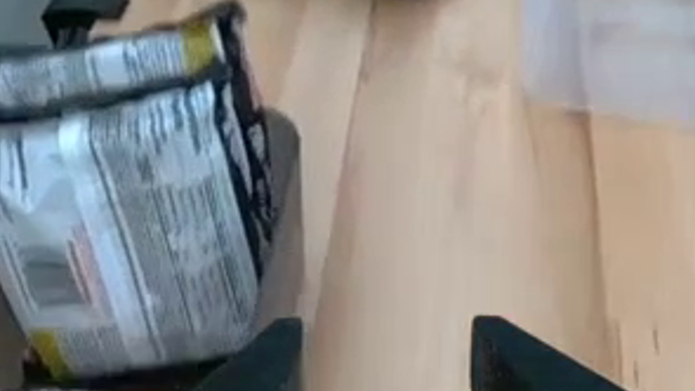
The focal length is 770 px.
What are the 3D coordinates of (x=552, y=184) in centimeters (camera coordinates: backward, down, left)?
(-41.6, -0.5, -11.0)

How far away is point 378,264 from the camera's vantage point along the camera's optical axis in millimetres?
389

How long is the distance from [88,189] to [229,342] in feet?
0.299

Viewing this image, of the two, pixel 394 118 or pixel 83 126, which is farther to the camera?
pixel 394 118

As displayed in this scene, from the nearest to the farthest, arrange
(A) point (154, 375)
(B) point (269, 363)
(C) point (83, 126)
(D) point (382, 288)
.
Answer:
(B) point (269, 363) < (C) point (83, 126) < (A) point (154, 375) < (D) point (382, 288)

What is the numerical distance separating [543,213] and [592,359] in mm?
87

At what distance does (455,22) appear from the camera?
51.2cm

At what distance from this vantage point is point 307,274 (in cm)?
38.7

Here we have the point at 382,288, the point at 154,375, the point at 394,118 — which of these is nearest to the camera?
the point at 154,375

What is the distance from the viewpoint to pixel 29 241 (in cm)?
30.6

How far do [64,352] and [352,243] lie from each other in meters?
0.151

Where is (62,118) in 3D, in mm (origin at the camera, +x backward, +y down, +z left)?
(-308, -31, 116)

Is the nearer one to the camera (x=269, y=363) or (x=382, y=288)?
(x=269, y=363)

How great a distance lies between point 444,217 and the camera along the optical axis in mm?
406

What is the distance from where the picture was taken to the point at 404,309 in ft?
1.215

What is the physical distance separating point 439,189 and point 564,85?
3.86 inches

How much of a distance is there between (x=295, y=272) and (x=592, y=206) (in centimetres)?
16.2

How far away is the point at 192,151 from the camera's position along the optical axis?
29.8 centimetres

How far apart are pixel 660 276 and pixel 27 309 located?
294mm

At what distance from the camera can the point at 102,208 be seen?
0.301m

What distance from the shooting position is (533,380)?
8.4 centimetres

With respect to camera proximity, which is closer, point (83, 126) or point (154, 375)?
point (83, 126)

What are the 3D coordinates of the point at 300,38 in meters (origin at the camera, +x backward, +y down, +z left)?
(-0.513, -0.104, 0.032)
